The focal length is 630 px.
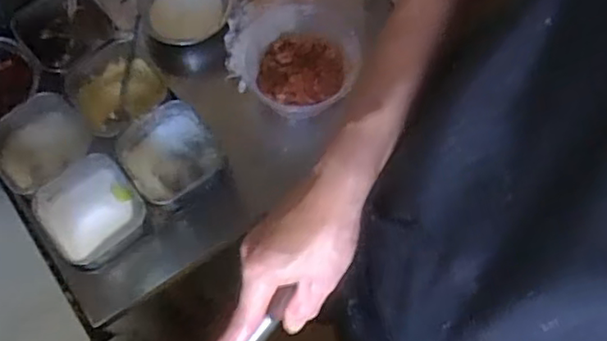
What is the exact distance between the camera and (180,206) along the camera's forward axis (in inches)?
29.69

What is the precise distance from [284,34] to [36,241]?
39.6 cm

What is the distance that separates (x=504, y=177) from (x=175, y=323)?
0.54 metres

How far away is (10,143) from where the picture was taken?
77.4 cm

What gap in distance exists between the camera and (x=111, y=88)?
0.82m

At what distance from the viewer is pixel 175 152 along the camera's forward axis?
782mm

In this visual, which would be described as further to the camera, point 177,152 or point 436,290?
point 177,152

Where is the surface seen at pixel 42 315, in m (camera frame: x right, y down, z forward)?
(-0.307, 0.171, 0.744)

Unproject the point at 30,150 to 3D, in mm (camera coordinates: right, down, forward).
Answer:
(-338, -25, 784)

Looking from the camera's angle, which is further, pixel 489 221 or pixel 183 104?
pixel 183 104

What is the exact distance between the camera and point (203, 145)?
0.79m

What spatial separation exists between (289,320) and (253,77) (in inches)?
16.73

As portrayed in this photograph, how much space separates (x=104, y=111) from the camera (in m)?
0.83

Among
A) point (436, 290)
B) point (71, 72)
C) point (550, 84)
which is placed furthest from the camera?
point (71, 72)

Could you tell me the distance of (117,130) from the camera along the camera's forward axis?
773 mm

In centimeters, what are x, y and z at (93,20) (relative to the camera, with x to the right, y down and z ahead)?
(-29.3, -20.9, 88.4)

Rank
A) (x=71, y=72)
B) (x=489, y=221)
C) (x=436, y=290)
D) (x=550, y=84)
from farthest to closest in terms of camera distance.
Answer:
(x=71, y=72) > (x=436, y=290) > (x=489, y=221) > (x=550, y=84)

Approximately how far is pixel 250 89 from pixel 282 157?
96 mm

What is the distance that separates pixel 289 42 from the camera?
811 millimetres

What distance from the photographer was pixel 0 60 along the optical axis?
0.84 metres

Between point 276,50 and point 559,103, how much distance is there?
1.813 ft

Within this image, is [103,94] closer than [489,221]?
No
